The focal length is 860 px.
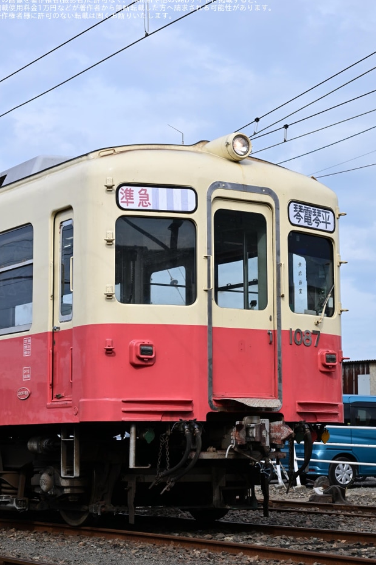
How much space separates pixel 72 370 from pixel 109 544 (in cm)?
166

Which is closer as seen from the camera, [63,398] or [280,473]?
[63,398]

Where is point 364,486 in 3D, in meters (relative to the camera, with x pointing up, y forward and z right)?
(-4.38, 18.50, 3.79)

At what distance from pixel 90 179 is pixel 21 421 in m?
2.60

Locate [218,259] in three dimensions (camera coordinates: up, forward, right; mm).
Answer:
(229, 8555, 307)

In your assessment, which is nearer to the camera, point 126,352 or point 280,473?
point 126,352

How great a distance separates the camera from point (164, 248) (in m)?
8.32

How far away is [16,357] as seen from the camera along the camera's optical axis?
9.10 m

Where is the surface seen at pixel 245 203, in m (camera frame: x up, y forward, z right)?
(0.81, 8.81, 0.58)

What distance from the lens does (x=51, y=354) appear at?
859cm

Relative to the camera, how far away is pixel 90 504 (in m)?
8.55

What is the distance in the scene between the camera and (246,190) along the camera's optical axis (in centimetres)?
879

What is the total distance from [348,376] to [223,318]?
23390 millimetres

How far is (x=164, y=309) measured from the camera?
26.8 ft

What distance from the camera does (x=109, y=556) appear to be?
7414 mm

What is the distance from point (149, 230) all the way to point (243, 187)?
45.4 inches

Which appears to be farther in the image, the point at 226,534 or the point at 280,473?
the point at 280,473

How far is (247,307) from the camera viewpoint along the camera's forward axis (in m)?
8.66

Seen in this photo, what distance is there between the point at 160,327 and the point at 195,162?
1.72 meters

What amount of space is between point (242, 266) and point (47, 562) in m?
3.43

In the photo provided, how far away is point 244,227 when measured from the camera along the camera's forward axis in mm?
8781
